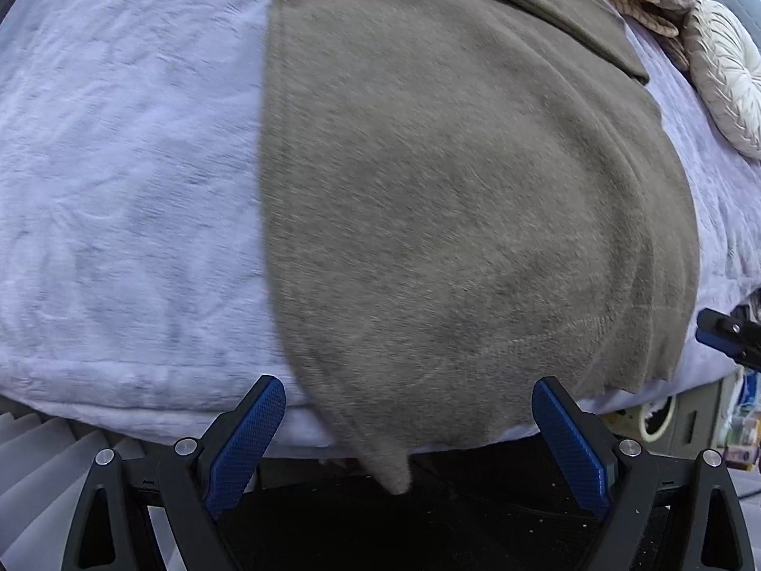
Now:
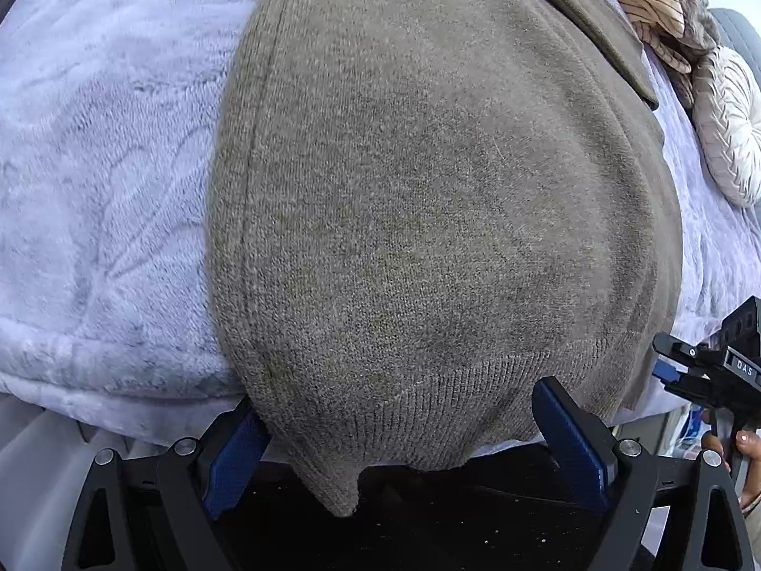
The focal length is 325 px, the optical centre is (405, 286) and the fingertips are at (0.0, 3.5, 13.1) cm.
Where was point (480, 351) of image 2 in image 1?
[485, 338]
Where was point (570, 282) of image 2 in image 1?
[558, 272]
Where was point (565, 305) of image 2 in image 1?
[556, 292]
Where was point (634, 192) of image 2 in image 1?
[617, 179]
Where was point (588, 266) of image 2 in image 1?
[575, 255]
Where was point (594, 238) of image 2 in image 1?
[579, 229]
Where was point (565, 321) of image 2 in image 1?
[558, 305]
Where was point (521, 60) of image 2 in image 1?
[494, 82]
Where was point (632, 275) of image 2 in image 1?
[625, 255]
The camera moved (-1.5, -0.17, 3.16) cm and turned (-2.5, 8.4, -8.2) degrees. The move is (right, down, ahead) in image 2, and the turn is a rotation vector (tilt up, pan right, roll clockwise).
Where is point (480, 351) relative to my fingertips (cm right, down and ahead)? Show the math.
Same point in image 1: (485, 338)
Lens distortion: small
With the camera's turn undone = (485, 338) rotated by (2.5, -8.4, 8.2) degrees = (429, 330)
Parallax in x = 429 − 480 = -51 px
Pixels from centre = 429 − 405 = 24 px
Depth = (focal length × move right − pixels from centre × move ahead) ÷ parallax = (325 × (-1.5) − 24 × 3.16) ÷ (-51) = (-487.5 − 75.84) ÷ (-51) = -563.34 ÷ (-51) = 11.0 cm
Right of the camera ≈ 2.7 cm
Down from the camera ≈ 2.3 cm
From the fingertips = (right, down, depth) − fingertips = (2.7, 2.3, 11.0) − (0.0, 3.5, 13.1) = (2.7, -1.2, -2.1) cm
Is that point where the fingertips would close? maybe
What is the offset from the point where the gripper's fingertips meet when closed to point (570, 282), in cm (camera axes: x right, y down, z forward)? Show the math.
Same point in image 1: (558, 272)
Lens distortion: noticeable, but triangulation still works here
With the camera's turn undone = (558, 272) rotated by (2.5, -8.4, 8.2) degrees = (505, 276)
Parallax in x = 505 − 570 = -65 px
Pixels from centre = 505 − 405 = 100 px
Depth = (focal length × move right − pixels from centre × move ahead) ÷ parallax = (325 × (-1.5) − 100 × 3.16) ÷ (-65) = (-487.5 − 316) ÷ (-65) = -803.5 ÷ (-65) = 12.4 cm
Right of the camera ≈ 7.0 cm
Down from the camera ≈ -0.2 cm
From the fingertips = (right, down, depth) − fingertips = (7.0, -0.2, 12.4) − (0.0, 3.5, 13.1) = (7.0, -3.7, -0.7) cm
Is that point where the fingertips would close? no
